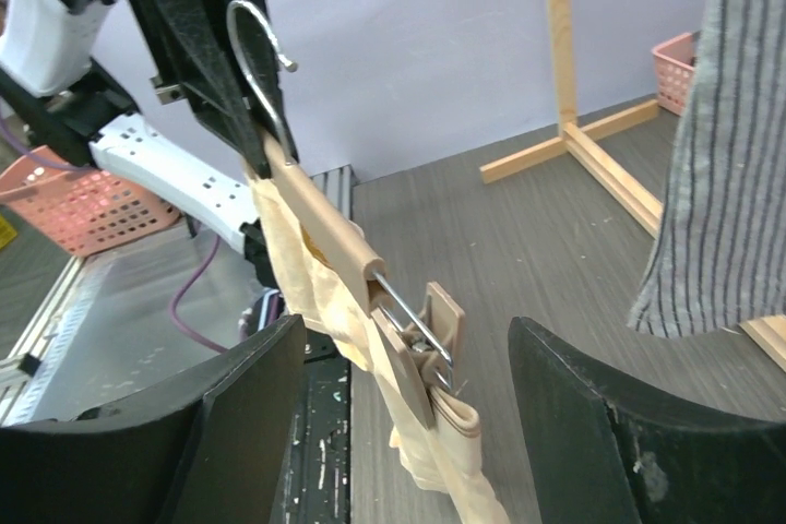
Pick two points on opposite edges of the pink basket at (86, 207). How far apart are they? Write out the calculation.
Real span ≈ 25.5 cm
Edge pixels: (16, 163), (134, 238)
Apparent span = sqrt((134 - 16)^2 + (238 - 163)^2) = 140 px
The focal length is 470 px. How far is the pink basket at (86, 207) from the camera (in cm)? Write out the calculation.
Distance from the camera = focal length * real span / apparent span = 470 * 25.5 / 140 = 85.6 cm
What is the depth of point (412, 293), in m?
0.591
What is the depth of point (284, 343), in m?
0.125
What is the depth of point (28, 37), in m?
0.402
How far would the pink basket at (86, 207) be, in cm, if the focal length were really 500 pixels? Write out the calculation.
Distance from the camera = focal length * real span / apparent span = 500 * 25.5 / 140 = 91.1 cm
